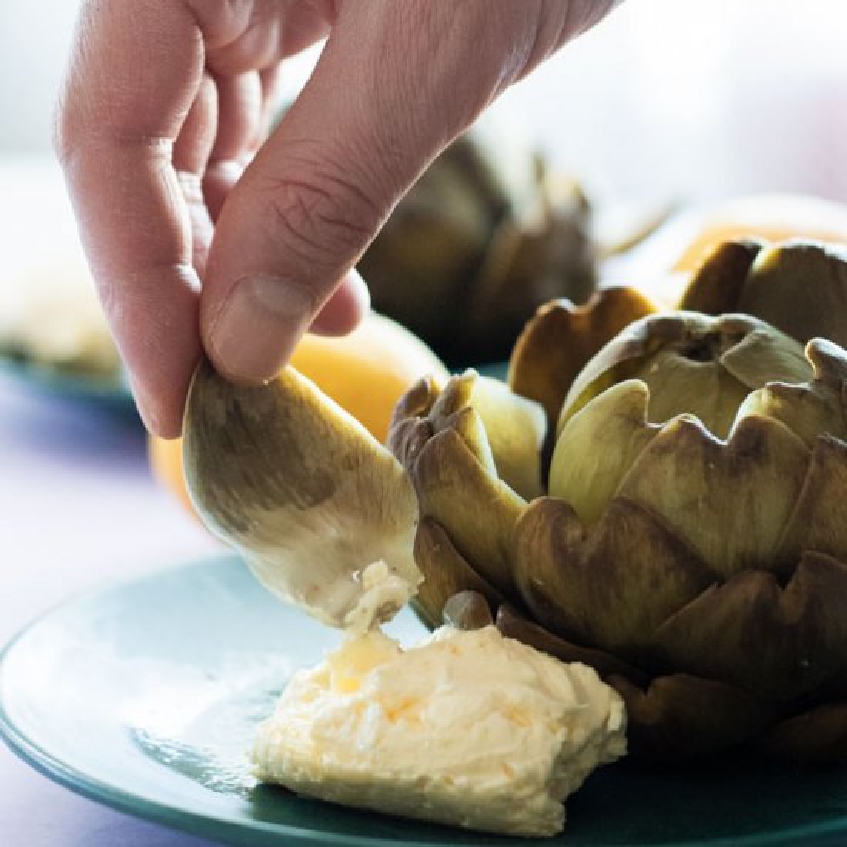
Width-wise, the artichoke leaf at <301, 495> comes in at 30 mm.
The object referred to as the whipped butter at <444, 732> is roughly 59 mm long.
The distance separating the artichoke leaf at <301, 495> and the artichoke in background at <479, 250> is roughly 344 mm.
